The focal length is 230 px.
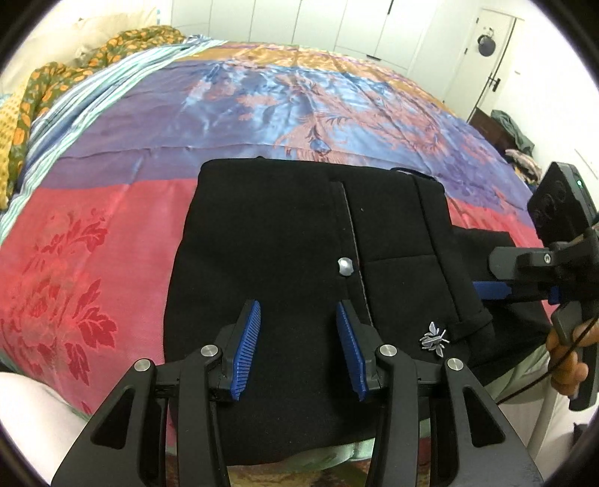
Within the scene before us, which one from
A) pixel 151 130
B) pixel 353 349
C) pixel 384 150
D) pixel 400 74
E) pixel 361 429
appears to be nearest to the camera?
pixel 353 349

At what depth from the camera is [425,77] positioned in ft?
6.817

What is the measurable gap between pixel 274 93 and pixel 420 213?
40.5cm

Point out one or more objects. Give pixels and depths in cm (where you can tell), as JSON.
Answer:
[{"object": "black pants", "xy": [285, 240], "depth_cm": 14.6}, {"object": "small silver bug pin", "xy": [433, 335], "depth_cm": 12.7}, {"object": "silver button", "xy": [345, 266], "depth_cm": 14.0}, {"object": "bedspread", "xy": [75, 255]}]

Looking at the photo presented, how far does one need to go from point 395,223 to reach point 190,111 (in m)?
0.367

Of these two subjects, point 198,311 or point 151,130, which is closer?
point 198,311

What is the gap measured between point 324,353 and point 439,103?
4.133 ft

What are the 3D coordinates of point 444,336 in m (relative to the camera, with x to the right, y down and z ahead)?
(0.102, 0.062, 0.127)

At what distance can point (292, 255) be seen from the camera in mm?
142

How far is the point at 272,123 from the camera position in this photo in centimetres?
32.2

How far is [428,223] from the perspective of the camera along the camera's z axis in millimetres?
166

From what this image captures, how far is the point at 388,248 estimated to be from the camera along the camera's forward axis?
0.150 metres

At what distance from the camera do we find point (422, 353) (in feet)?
0.400

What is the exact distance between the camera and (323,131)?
0.330 m

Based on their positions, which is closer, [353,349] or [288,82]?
[353,349]

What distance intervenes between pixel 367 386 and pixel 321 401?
2.24 inches

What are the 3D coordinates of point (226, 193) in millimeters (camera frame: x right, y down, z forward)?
(-52, -40, 164)

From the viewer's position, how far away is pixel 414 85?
100.3 cm
